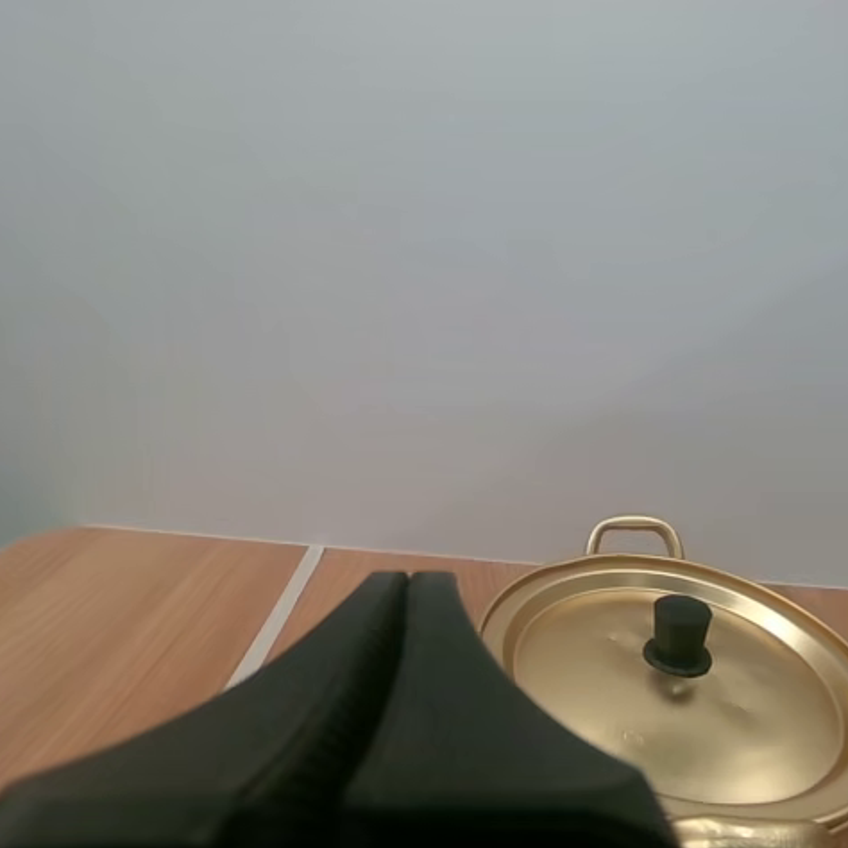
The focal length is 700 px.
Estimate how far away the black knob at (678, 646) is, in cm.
27.5
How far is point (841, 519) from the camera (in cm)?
48.2
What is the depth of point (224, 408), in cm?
48.9
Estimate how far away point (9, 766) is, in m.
0.310
